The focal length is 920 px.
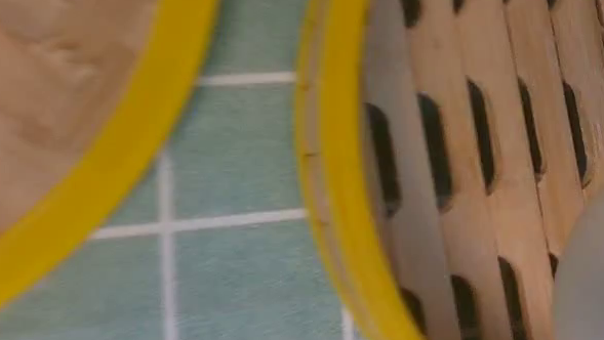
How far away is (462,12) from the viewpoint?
0.819 ft

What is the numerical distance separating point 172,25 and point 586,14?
116 millimetres

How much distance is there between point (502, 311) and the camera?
243 millimetres

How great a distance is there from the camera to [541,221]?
0.247 meters

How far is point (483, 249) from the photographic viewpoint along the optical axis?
24.3cm

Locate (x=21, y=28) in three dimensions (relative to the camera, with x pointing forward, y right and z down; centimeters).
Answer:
(23.8, -6.9, -3.5)

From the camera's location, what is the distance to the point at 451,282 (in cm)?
24.0

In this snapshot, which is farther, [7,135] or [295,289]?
[295,289]

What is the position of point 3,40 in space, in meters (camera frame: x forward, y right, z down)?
(0.237, -0.072, -0.032)

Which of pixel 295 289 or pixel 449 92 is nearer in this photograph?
pixel 449 92

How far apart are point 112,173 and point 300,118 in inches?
2.00

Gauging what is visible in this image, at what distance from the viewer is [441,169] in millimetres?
250

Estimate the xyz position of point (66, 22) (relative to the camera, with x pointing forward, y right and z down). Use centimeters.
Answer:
(24.2, -5.9, -3.8)

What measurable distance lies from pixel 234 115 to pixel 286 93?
0.054 feet

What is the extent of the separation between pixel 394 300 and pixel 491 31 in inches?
3.43

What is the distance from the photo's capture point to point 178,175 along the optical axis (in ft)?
0.876

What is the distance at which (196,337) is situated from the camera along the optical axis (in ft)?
0.868

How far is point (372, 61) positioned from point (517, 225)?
5.9cm

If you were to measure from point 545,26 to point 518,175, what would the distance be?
4.4cm

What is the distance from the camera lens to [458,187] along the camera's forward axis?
0.805 ft
